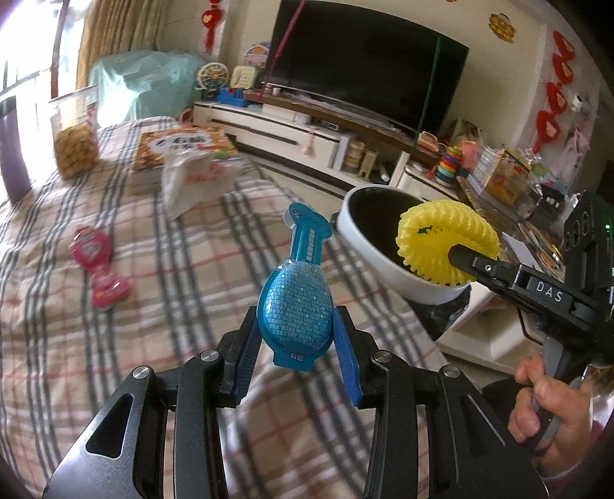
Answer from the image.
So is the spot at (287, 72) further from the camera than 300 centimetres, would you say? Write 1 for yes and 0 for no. 0
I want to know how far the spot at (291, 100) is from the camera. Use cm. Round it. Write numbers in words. One hundred twenty-six centimetres.
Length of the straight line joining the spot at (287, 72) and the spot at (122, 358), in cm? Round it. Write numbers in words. One hundred sixty-nine centimetres.
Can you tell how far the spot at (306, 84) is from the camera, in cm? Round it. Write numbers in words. One hundred twenty-five centimetres.
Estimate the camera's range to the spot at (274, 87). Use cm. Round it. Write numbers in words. One hundred thirty-two centimetres.
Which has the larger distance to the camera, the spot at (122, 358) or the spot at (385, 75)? The spot at (385, 75).
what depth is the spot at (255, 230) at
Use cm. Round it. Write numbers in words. Twenty-three centimetres.
